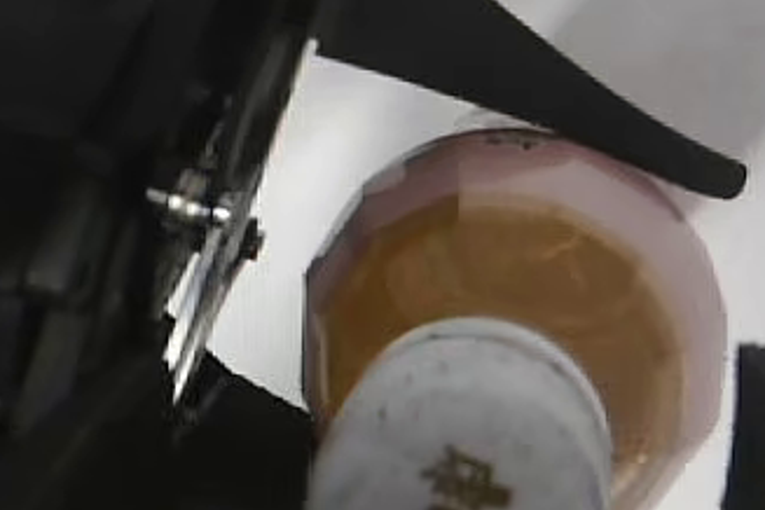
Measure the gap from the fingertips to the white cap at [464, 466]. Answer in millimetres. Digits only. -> 12
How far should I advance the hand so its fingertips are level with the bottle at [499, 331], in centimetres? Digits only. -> 0.6
